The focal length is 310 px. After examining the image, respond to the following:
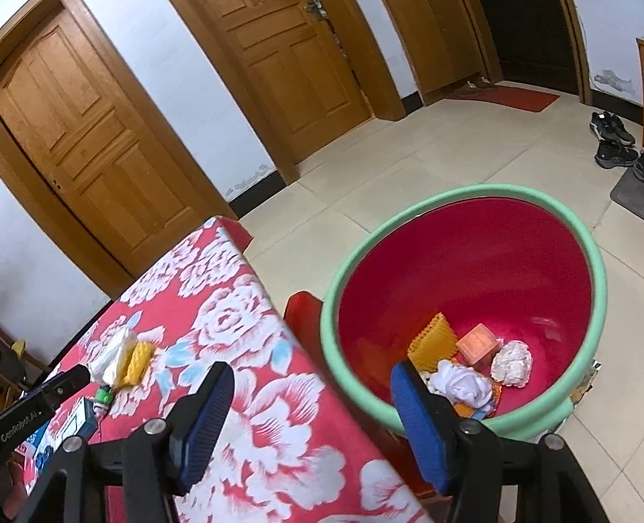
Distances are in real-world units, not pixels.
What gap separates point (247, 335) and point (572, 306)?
0.30m

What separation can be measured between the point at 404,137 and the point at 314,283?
1.12 meters

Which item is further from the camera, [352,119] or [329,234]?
[352,119]

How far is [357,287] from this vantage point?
0.31 meters

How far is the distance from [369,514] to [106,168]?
2047 millimetres

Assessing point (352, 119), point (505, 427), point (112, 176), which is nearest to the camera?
point (505, 427)

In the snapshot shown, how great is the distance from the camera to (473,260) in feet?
1.10

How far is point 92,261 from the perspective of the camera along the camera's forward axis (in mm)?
1530

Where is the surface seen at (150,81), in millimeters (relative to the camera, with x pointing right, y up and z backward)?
(-861, 955, -1197)

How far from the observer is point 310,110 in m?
1.90

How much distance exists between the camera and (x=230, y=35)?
141.6cm

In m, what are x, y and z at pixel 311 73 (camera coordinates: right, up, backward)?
(-0.060, 1.269, -1.780)

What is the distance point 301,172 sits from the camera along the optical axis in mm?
1879

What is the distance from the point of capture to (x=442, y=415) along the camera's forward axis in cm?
7.8

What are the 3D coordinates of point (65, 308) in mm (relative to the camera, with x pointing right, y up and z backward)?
(-1693, -271, -1489)

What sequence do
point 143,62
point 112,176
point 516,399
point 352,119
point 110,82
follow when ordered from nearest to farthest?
point 516,399, point 143,62, point 110,82, point 112,176, point 352,119

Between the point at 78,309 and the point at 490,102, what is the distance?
10.017 feet

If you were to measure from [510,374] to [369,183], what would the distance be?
1.24 meters

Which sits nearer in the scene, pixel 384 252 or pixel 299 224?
pixel 384 252

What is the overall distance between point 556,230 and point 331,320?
0.22 metres

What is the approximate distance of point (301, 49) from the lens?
1.67 m

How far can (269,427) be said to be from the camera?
17.5 centimetres

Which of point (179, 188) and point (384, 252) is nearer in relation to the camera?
point (384, 252)
